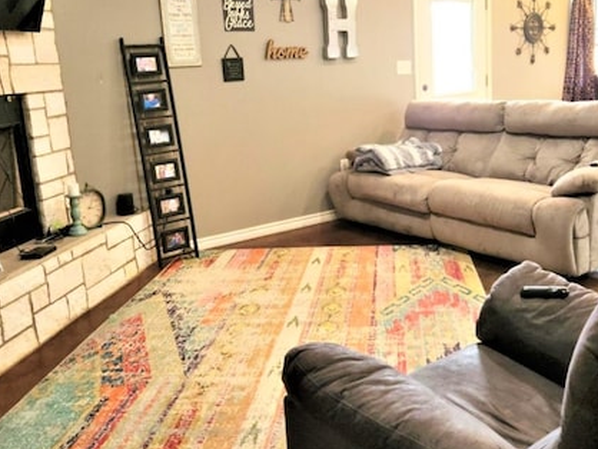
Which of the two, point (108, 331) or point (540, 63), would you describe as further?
point (540, 63)

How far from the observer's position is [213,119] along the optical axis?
14.3 feet

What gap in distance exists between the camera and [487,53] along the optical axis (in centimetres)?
562

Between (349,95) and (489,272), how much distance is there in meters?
2.05

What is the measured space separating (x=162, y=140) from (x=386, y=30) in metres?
2.13

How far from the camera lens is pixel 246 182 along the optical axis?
4.58 m

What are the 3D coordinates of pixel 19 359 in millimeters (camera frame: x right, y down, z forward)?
(-1242, 599, 2891)

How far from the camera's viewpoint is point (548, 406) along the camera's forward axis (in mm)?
1377

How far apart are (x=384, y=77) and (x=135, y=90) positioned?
2.09 m

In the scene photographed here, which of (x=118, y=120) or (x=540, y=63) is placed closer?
(x=118, y=120)

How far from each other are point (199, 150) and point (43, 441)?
8.12ft

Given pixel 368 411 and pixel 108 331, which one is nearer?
pixel 368 411

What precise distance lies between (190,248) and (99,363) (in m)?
1.62

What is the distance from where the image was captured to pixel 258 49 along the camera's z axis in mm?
4420

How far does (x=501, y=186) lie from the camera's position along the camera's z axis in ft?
11.8

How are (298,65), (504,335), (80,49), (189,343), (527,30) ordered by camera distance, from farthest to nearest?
(527,30) → (298,65) → (80,49) → (189,343) → (504,335)

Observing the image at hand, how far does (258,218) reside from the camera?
4.69 metres

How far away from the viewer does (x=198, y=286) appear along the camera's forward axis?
3.61 metres

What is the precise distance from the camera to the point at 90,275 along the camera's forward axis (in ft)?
11.4

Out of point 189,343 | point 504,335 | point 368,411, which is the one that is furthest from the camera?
point 189,343

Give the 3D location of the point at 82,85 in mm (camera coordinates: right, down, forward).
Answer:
(-1336, -869, 3885)

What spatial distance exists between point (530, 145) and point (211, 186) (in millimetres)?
2230

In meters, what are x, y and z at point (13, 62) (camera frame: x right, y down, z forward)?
(-1.49, -0.86, 3.32)
